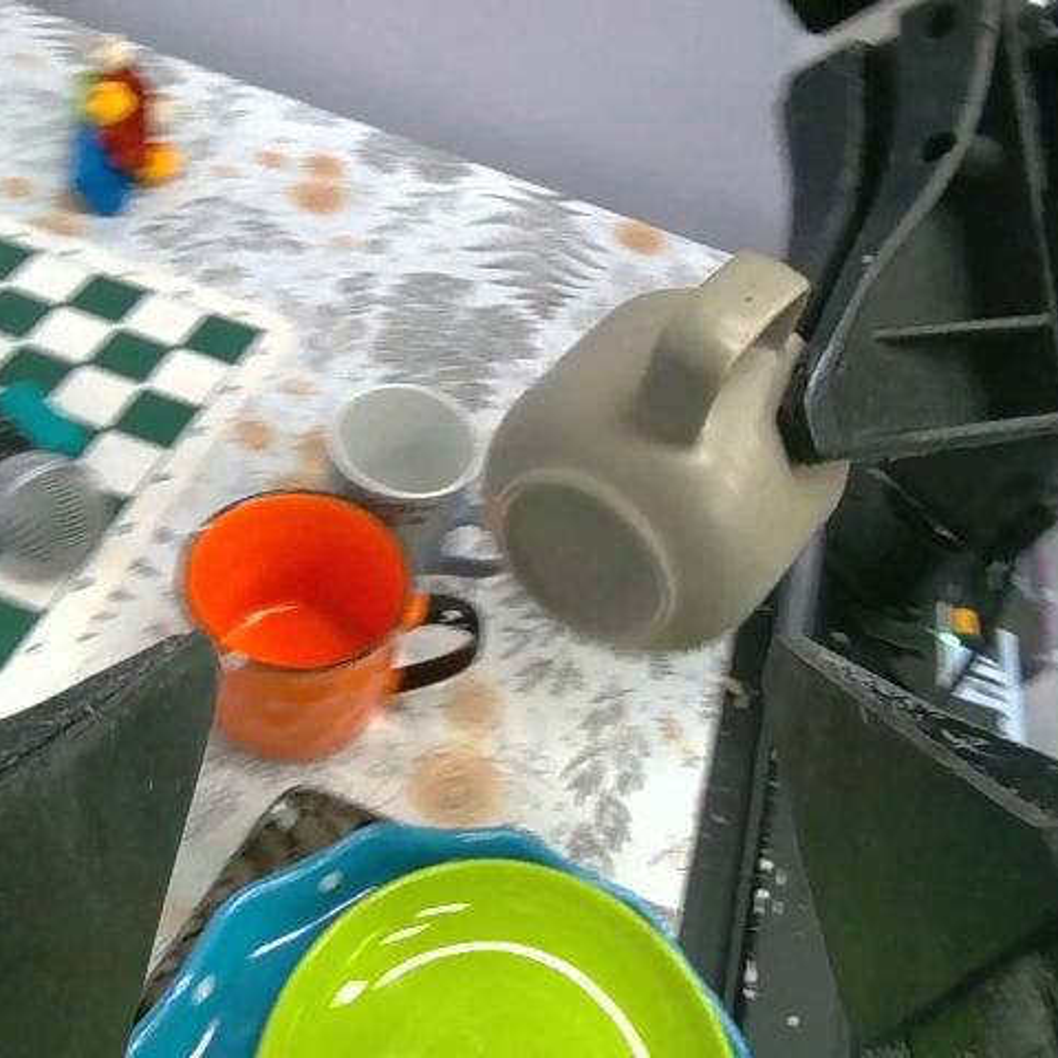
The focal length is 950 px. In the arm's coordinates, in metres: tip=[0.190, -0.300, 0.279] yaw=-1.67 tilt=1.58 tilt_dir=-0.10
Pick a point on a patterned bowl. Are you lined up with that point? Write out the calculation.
Patterned bowl: at (281, 935)
Spot straight below the gripper: (375, 994)
Offset right in the picture ≈ -0.032 m
Offset up in the picture ≈ 0.017 m
Picture right, in the arm's axes = (cos(yaw), sin(yaw)) = (cos(-1.67), sin(-1.67)) = (-0.099, -0.995)
Picture up, in the arm's axes = (-sin(yaw), cos(yaw)) = (0.995, -0.099)
Move = offset right × picture right + offset up × picture up = -0.032 × (-0.099, -0.995) + 0.017 × (0.995, -0.099) = (0.020, 0.030) m
New position = tip + move = (0.190, -0.300) + (0.020, 0.030) = (0.210, -0.270) m
Distance to move = √(0.020² + 0.030²) = 0.036 m
Lined up (within 0.02 m)? 0.036 ≥ 0.02, so no
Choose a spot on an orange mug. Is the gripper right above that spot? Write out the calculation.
Orange mug: at (300, 596)
Spot straight below the gripper: (375, 994)
Offset right in the picture ≈ -0.046 m
Offset up in the picture ≈ 0.185 m
Picture right, in the arm's axes = (cos(yaw), sin(yaw)) = (cos(-1.67), sin(-1.67)) = (-0.099, -0.995)
Picture up, in the arm's axes = (-sin(yaw), cos(yaw)) = (0.995, -0.099)
Move = offset right × picture right + offset up × picture up = -0.046 × (-0.099, -0.995) + 0.185 × (0.995, -0.099) = (0.189, 0.027) m
New position = tip + move = (0.190, -0.300) + (0.189, 0.027) = (0.379, -0.273) m
Distance to move = √(0.189² + 0.027²) = 0.191 m
Lined up (within 0.02 m)? 0.191 ≥ 0.02, so no
